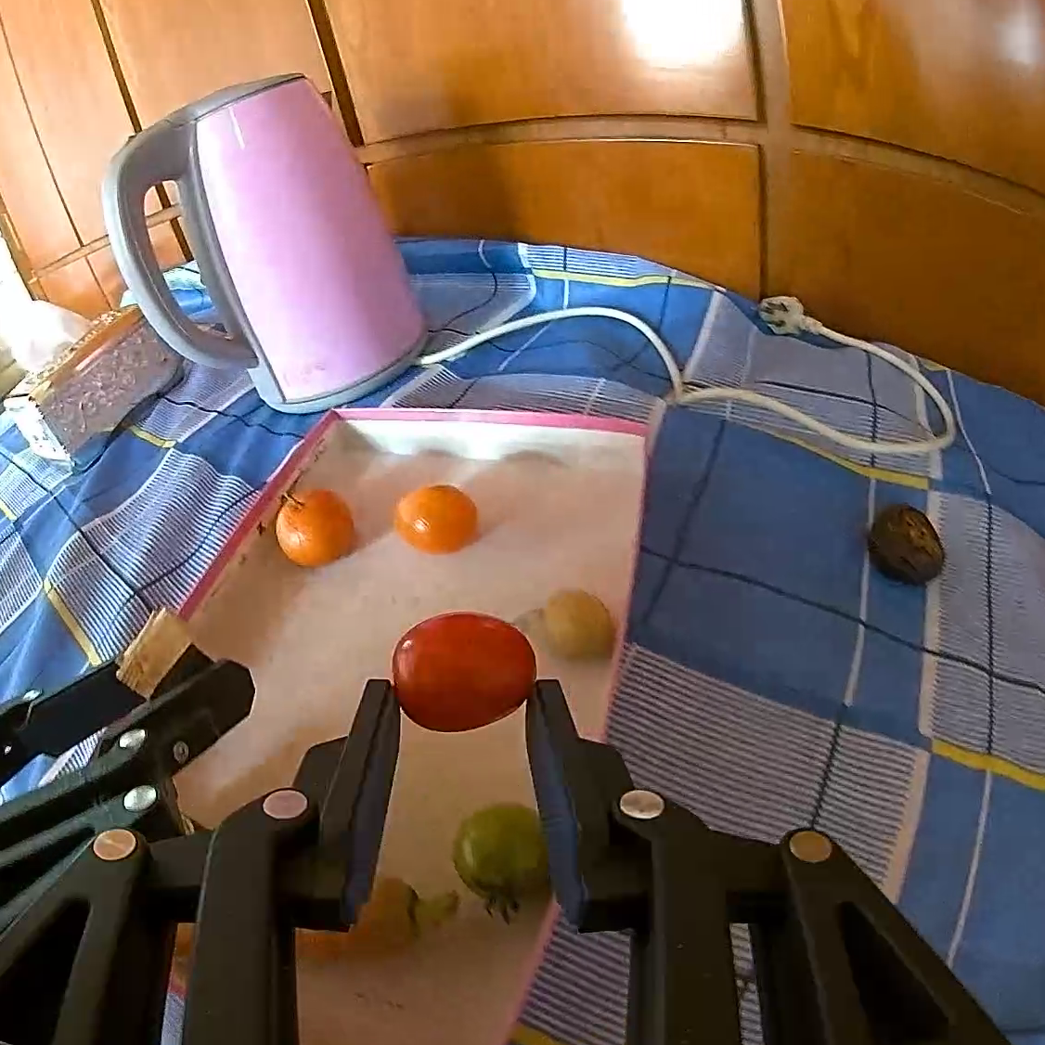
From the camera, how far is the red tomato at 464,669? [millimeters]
115 millimeters, roughly.
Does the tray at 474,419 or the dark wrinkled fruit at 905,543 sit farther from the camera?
The tray is deeper.
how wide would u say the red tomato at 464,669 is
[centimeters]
That'd be about 3.0 centimeters.
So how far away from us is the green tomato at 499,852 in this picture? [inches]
I'd estimate 5.9 inches.
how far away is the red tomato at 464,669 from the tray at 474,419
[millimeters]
I'd say 214 millimeters.
